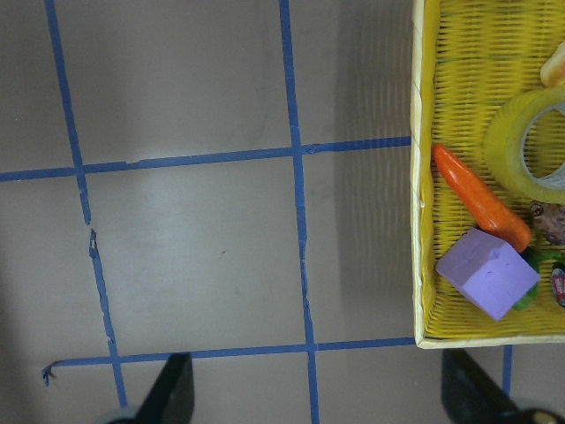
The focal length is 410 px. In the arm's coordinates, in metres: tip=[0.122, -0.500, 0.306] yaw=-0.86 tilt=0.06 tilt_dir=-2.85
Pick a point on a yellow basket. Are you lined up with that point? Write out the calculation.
Yellow basket: at (479, 55)
Where the gripper would land: (303, 222)
Error right in the image ≈ 0.181 m
Error up in the image ≈ 0.170 m
Image right, in the arm's axes = (cos(yaw), sin(yaw)) = (cos(-0.86), sin(-0.86)) = (0.652, -0.758)
Image up, in the arm's axes = (-sin(yaw), cos(yaw)) = (0.758, 0.652)
Move = error right · image right + error up · image up = 0.181 · (0.652, -0.758) + 0.170 · (0.758, 0.652) = (0.247, -0.026) m
New position = tip + move = (0.122, -0.500) + (0.247, -0.026) = (0.369, -0.526) m
Length of the move = √(0.247² + (-0.026)²) = 0.248 m
Lined up (within 0.02 m)? 0.248 ≥ 0.02, so no
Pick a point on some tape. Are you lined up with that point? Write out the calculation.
Tape: at (515, 118)
Where the gripper would land: (303, 222)
Error right in the image ≈ 0.206 m
Error up in the image ≈ 0.105 m
Image right, in the arm's axes = (cos(yaw), sin(yaw)) = (cos(-0.86), sin(-0.86)) = (0.652, -0.758)
Image up, in the arm's axes = (-sin(yaw), cos(yaw)) = (0.758, 0.652)
Move = error right · image right + error up · image up = 0.206 · (0.652, -0.758) + 0.105 · (0.758, 0.652) = (0.214, -0.088) m
New position = tip + move = (0.122, -0.500) + (0.214, -0.088) = (0.336, -0.588) m
Length of the move = √(0.214² + (-0.088)²) = 0.231 m
Lined up (within 0.02 m)? 0.231 ≥ 0.02, so no
